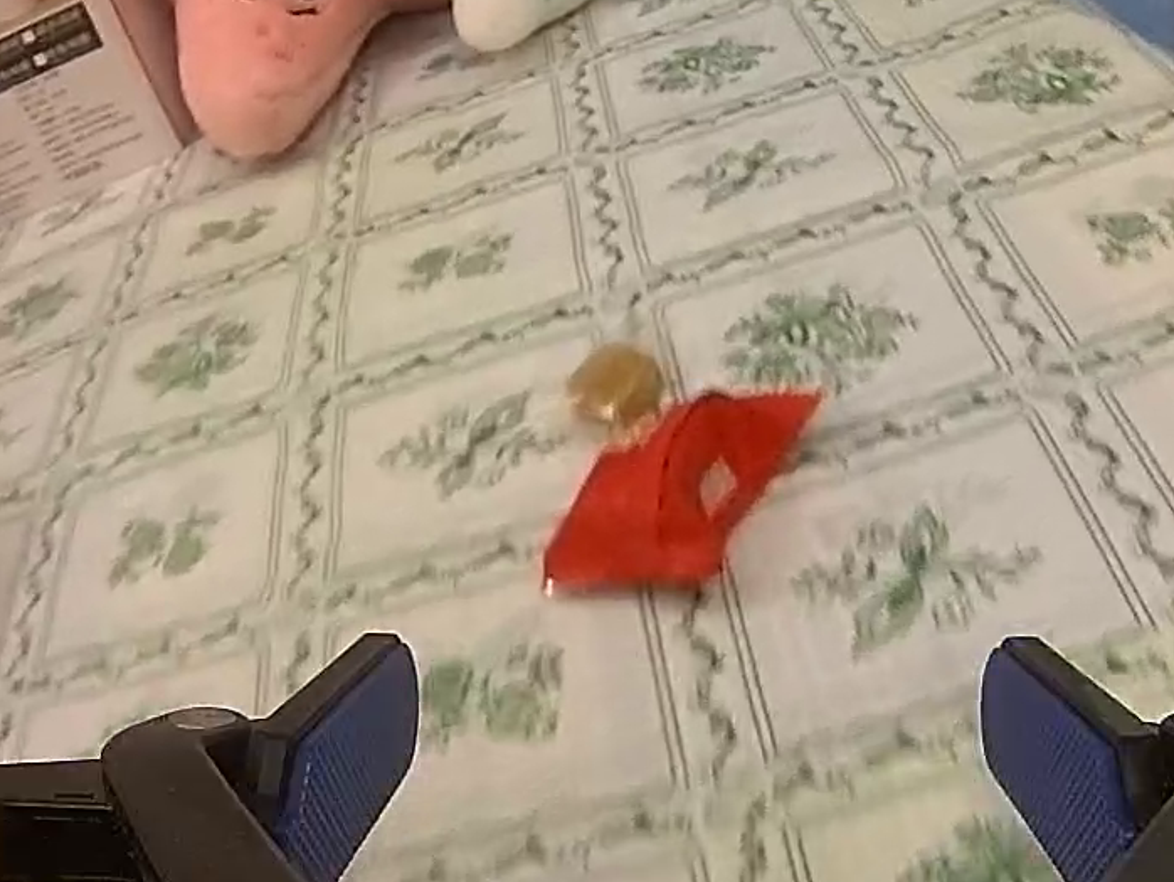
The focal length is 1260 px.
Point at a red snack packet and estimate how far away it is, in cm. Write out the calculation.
Location: (680, 492)
Opposite edges: (610, 445), (738, 525)
Span in pixels = √((738 - 610)² + (525 - 445)²) = 151 px
True span ≈ 3.6 cm
Distance from the camera = focal length × true span / span in pixels = 1260 × 3.6 / 151 = 30.0 cm
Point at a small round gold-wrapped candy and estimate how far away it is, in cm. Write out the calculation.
Location: (613, 382)
Opposite edges: (572, 418), (656, 360)
Span in pixels = √((656 - 572)² + (418 - 360)²) = 102 px
True span ≈ 2.8 cm
Distance from the camera = focal length × true span / span in pixels = 1260 × 2.8 / 102 = 34.6 cm
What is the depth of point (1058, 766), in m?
0.110
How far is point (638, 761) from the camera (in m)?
0.257
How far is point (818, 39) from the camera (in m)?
0.473
